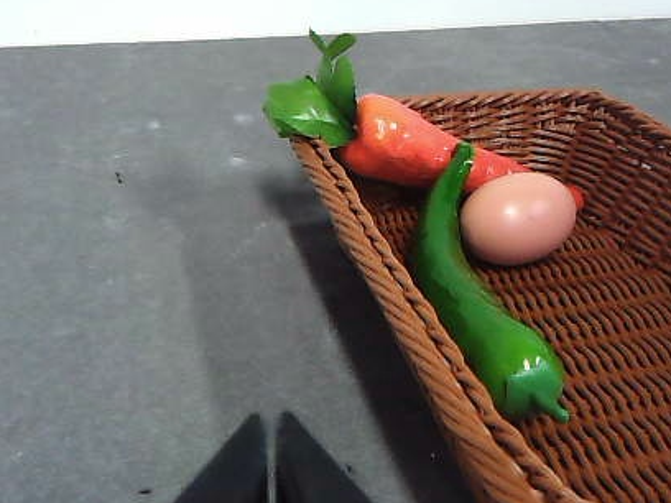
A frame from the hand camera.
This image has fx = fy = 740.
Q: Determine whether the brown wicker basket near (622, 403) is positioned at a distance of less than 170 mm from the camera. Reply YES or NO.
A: NO.
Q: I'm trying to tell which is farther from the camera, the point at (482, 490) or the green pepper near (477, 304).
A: the green pepper near (477, 304)
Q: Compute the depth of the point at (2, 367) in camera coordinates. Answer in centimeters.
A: Roughly 30.7 cm from the viewpoint.
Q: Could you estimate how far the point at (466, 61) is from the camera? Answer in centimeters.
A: Approximately 69.7 cm.
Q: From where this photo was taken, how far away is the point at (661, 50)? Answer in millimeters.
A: 754 mm.
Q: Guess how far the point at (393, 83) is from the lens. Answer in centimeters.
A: The depth is 63.9 cm.
